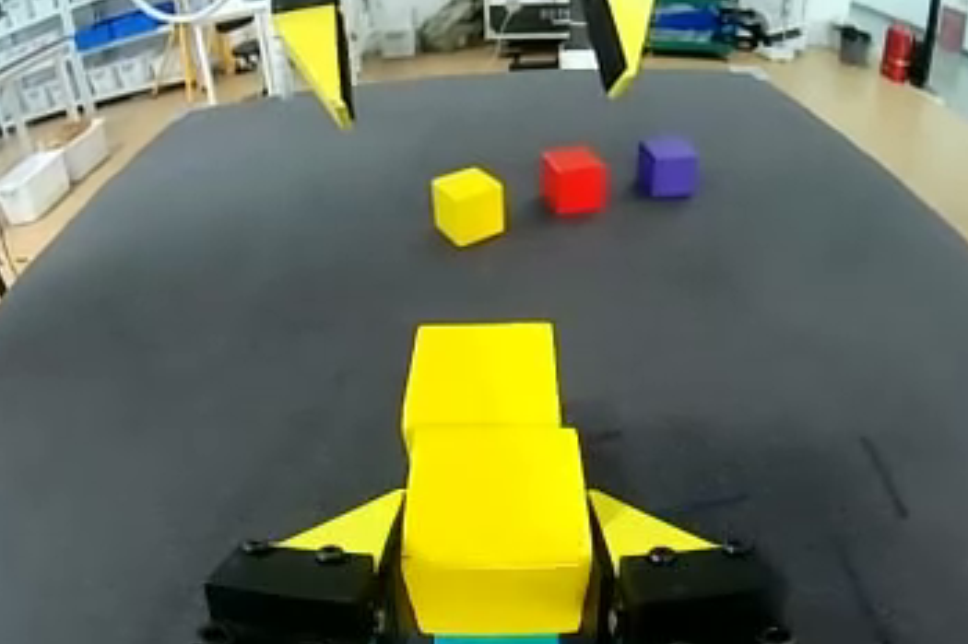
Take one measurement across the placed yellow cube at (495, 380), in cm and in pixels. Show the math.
Real size ≈ 3.0 cm
Edges: (404, 387), (556, 376)
Size in pixels = √((556 − 404)² + (387 − 376)²) = 152 px
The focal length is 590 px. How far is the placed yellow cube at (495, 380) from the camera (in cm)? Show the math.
Distance from the camera = focal length × real size / size in pixels = 590 × 3.0 / 152 = 11.6 cm
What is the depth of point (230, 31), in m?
3.326
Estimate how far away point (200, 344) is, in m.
0.259
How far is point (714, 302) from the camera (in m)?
0.277
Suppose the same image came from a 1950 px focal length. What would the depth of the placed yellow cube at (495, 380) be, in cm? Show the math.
Distance from the camera = focal length × real size / size in pixels = 1950 × 3.0 / 152 = 38.5 cm
